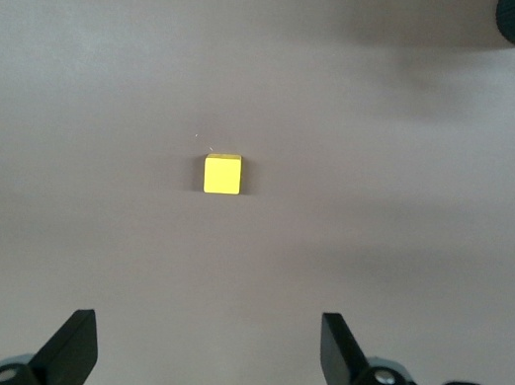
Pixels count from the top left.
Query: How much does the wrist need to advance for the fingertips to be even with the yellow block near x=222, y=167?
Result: 373 mm
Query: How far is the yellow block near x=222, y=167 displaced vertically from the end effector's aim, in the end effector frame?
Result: up: 39 mm
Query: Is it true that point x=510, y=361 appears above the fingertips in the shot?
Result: no
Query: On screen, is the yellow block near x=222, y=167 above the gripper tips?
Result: yes
